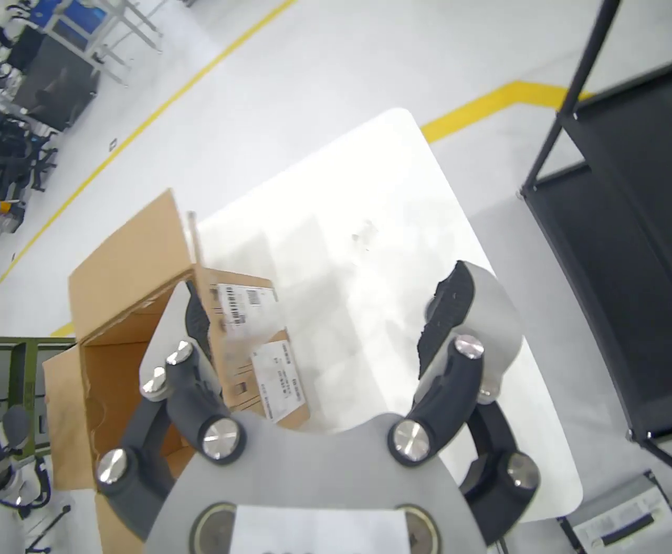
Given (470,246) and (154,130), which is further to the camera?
(154,130)

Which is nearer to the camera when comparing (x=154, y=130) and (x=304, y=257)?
(x=304, y=257)

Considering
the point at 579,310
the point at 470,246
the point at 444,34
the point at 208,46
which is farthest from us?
the point at 208,46

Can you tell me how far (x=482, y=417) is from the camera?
0.076 metres

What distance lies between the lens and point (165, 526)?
4.5cm

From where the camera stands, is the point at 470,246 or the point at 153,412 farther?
the point at 470,246

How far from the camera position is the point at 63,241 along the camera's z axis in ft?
7.657

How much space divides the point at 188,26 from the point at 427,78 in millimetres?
2640

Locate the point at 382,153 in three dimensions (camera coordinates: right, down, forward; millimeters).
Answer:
(92, -187, 405)

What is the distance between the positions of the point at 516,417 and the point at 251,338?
0.341 m

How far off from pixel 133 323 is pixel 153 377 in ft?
1.323

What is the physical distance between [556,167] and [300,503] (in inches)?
48.63

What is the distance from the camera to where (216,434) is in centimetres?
5.7

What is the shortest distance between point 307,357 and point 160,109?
272.6cm

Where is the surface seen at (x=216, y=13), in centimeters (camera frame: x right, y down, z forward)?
(-99.4, -232.8, 211.5)

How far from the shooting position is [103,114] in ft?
8.992

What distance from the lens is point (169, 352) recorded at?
0.083 m

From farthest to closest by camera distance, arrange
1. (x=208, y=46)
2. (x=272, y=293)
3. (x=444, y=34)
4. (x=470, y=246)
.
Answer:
(x=208, y=46) → (x=444, y=34) → (x=272, y=293) → (x=470, y=246)

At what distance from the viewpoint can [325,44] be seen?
1445 mm

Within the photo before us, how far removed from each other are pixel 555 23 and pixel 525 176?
2.509ft

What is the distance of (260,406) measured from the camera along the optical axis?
29.3cm

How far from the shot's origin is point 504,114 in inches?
37.54

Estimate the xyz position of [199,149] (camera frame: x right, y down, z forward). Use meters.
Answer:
(-0.900, -0.839, 1.749)
